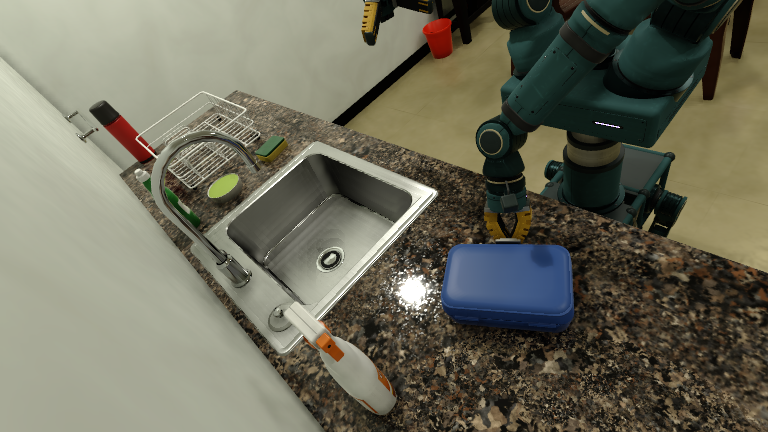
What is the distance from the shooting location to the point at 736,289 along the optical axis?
589mm

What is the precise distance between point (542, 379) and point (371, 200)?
27.81 inches

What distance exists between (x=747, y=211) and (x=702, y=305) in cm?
141.9

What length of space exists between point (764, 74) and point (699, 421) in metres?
2.411

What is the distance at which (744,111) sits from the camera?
6.276 feet

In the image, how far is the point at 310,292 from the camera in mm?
1083

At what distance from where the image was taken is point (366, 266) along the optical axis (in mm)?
850

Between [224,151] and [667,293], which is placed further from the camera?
[224,151]

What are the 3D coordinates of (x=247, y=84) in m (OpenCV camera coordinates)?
(-0.861, -0.830, 2.448)

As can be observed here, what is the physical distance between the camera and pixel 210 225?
1.155m

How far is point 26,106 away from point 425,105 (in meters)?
2.310

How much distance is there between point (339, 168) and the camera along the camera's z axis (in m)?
1.186

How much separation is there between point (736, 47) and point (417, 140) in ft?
6.065

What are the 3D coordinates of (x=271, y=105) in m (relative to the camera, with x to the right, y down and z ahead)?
(-0.456, -0.447, 1.571)

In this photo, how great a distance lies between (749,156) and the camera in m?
1.744

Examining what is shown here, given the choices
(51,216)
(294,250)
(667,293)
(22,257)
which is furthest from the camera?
(294,250)

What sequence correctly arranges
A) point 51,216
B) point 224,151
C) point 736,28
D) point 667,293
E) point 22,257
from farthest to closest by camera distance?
point 736,28
point 224,151
point 667,293
point 51,216
point 22,257

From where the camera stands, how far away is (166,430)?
0.786 feet

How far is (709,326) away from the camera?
569 millimetres

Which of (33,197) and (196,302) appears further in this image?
(196,302)

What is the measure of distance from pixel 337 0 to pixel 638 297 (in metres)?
2.691

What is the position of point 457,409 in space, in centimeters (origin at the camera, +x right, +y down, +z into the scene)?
(11.5, 30.2, 60.6)

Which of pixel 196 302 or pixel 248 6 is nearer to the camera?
pixel 196 302
